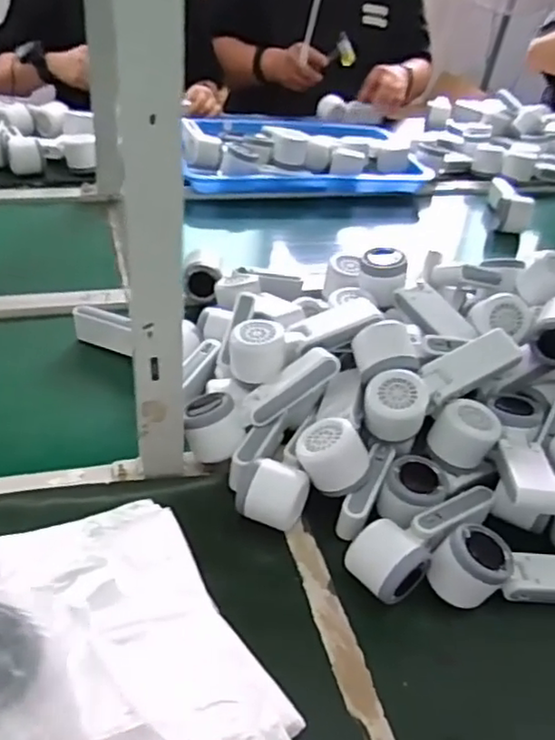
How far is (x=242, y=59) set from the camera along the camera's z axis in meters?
1.74

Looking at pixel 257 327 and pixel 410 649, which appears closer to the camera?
pixel 410 649

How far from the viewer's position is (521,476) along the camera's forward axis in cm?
59.0

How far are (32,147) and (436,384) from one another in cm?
89.0

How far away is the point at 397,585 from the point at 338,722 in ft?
0.40

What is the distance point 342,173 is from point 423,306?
1.990ft

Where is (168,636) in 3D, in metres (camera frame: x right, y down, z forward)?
(-0.079, 0.193, 0.440)

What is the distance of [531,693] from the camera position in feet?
1.59

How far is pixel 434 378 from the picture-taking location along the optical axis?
64.4 cm

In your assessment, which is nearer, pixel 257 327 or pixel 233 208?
pixel 257 327

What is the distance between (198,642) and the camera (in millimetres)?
443

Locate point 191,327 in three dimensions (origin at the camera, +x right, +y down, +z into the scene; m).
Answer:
(-0.103, -0.046, 0.779)

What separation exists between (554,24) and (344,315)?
1320 millimetres

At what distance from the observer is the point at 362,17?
5.837ft

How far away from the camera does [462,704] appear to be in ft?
1.55

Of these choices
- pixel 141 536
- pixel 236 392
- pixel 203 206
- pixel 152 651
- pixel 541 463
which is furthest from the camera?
pixel 203 206

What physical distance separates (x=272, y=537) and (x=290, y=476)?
6.3cm

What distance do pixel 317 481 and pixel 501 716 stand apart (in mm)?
244

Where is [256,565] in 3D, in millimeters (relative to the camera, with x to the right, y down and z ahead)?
(-19, 174, 553)

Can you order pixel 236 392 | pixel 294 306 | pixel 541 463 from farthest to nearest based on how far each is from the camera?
1. pixel 294 306
2. pixel 236 392
3. pixel 541 463

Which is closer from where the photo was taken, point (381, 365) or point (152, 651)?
point (152, 651)

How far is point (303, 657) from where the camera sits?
49.3 cm

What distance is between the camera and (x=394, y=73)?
1.59 meters
